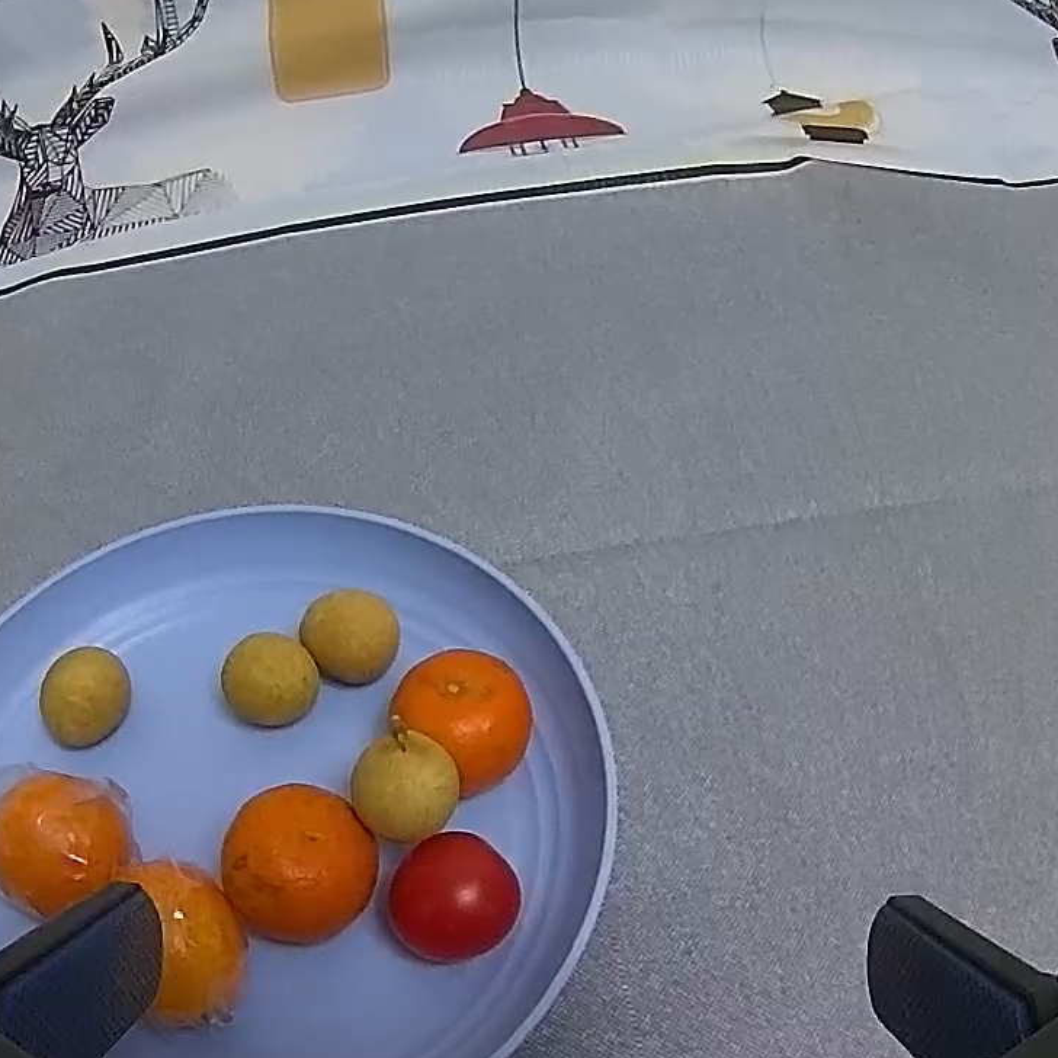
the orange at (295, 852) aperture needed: 4 cm.
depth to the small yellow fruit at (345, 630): 30 cm.
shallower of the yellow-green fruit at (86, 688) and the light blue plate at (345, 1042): The light blue plate.
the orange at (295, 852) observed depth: 25 cm.
